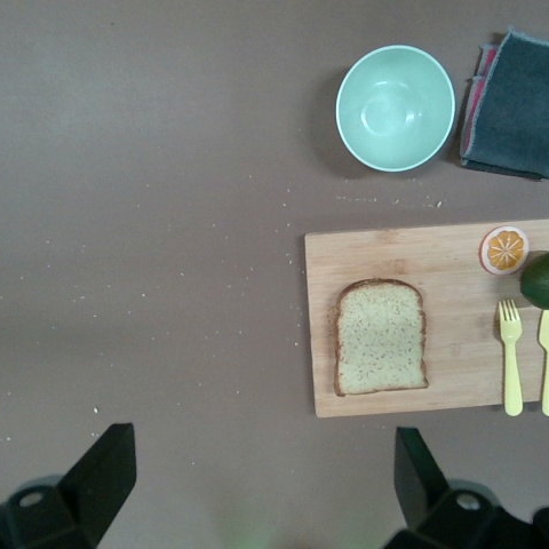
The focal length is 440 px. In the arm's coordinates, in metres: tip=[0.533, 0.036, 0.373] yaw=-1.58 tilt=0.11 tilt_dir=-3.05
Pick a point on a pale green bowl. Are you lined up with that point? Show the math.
Pale green bowl: at (395, 103)
Where the gripper would land: (282, 256)
Gap right in the picture ≈ 0.125 m
Gap up in the picture ≈ 0.171 m
Picture right, in the arm's axes = (cos(yaw), sin(yaw)) = (cos(-1.58), sin(-1.58)) = (-0.009, -1.000)
Picture up, in the arm's axes = (-sin(yaw), cos(yaw)) = (1.000, -0.009)
Move = gap right × picture right + gap up × picture up = 0.125 × (-0.009, -1.000) + 0.171 × (1.000, -0.009) = (0.170, -0.127) m
Goal = tip + move = (0.533, 0.036) + (0.170, -0.127) = (0.703, -0.091) m
Length of the move = √(0.170² + (-0.127)²) = 0.212 m
Lined up (within 0.02 m)? 0.212 ≥ 0.02, so no
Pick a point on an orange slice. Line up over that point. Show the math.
Orange slice: at (504, 248)
Where the gripper would land: (282, 256)
Gap right in the picture ≈ 0.261 m
Gap up in the picture ≈ 0.010 m
Picture right, in the arm's axes = (cos(yaw), sin(yaw)) = (cos(-1.58), sin(-1.58)) = (-0.009, -1.000)
Picture up, in the arm's axes = (-sin(yaw), cos(yaw)) = (1.000, -0.009)
Move = gap right × picture right + gap up × picture up = 0.261 × (-0.009, -1.000) + 0.010 × (1.000, -0.009) = (0.008, -0.261) m
Goal = tip + move = (0.533, 0.036) + (0.008, -0.261) = (0.541, -0.225) m
Length of the move = √(0.008² + (-0.261)²) = 0.261 m
Lined up already (within 0.02 m)? 0.261 ≥ 0.02, so no
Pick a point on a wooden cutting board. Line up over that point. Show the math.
Wooden cutting board: at (436, 260)
Where the gripper would land: (282, 256)
Gap right in the picture ≈ 0.182 m
Gap up in the picture ≈ -0.003 m
Picture right, in the arm's axes = (cos(yaw), sin(yaw)) = (cos(-1.58), sin(-1.58)) = (-0.009, -1.000)
Picture up, in the arm's axes = (-sin(yaw), cos(yaw)) = (1.000, -0.009)
Move = gap right × picture right + gap up × picture up = 0.182 × (-0.009, -1.000) + (-0.003) × (1.000, -0.009) = (-0.005, -0.182) m
Goal = tip + move = (0.533, 0.036) + (-0.005, -0.182) = (0.528, -0.146) m
Length of the move = √((-0.005)² + (-0.182)²) = 0.182 m
Lined up already (within 0.02 m)? 0.182 ≥ 0.02, so no
